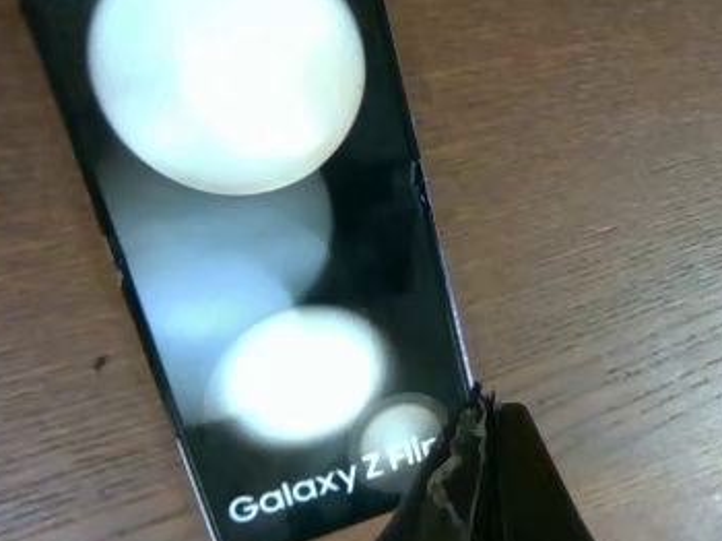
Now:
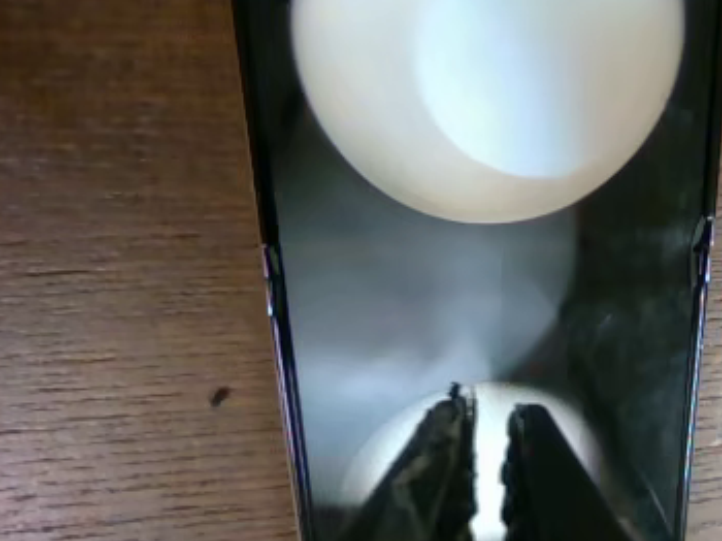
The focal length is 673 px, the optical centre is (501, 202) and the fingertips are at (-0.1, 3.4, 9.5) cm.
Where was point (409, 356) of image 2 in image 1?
[231, 298]
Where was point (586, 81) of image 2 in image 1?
[305, 86]
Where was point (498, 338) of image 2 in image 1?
[292, 274]
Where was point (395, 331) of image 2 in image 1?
[215, 282]
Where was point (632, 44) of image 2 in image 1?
[329, 56]
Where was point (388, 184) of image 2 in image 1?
[187, 178]
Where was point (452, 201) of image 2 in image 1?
[236, 180]
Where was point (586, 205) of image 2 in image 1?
[329, 169]
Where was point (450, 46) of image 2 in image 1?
[205, 79]
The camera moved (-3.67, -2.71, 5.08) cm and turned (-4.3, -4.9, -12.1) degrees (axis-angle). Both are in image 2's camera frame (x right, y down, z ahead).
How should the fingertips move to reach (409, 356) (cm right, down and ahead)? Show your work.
In image 1: (231, 298)
Lens distortion: small
Without the rotation = (231, 298) rotated by (4.3, 4.9, 12.1) degrees = (288, 195)
Disparity in y = 195 − 356 = -161 px
Pixels from centre = 195 − 202 = -7 px
Depth = (focal length × move down − pixels from centre × move ahead) ÷ disparity = (673 × (-2.71) − (-7) × 5.08) ÷ (-161) = (-1823.83 − (-35.56)) ÷ (-161) = -1788.27 ÷ (-161) = 11.1 cm
Right of the camera = (x − centre x) × depth ÷ focal length = (409 − 501) × 11.1 ÷ 673 = -1.5 cm
Down from the camera = (y − centre y) × depth ÷ focal length = (356 − 202) × 11.1 ÷ 673 = 2.5 cm
Offset = (right, down, depth) − fingertips = (-1.5, 2.5, 11.1) − (-0.1, 3.4, 9.5) = (-1.4, -0.9, 1.6) cm
Between the fingers? no
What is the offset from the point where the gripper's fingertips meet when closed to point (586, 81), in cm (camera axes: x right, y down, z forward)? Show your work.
In image 1: (305, 86)
Lens distortion: small
Without the rotation = (305, 86) rotated by (4.3, 4.9, 12.1) degrees = (396, 4)
Disparity in x = 396 − 586 = -190 px
Pixels from centre = 396 − 501 = -105 px
Depth = (focal length × move right − pixels from centre × move ahead) ÷ disparity = (673 × (-3.67) − (-105) × 5.08) ÷ (-190) = (-2469.91 − (-533.4)) ÷ (-190) = -1936.51 ÷ (-190) = 10.2 cm
Right of the camera = (x − centre x) × depth ÷ focal length = (586 − 501) × 10.2 ÷ 673 = 1.3 cm
Down from the camera = (y − centre y) × depth ÷ focal length = (81 − 202) × 10.2 ÷ 673 = -1.8 cm
Offset = (right, down, depth) − fingertips = (1.3, -1.8, 10.2) − (-0.1, 3.4, 9.5) = (1.4, -5.2, 0.7) cm
Between the fingers? no
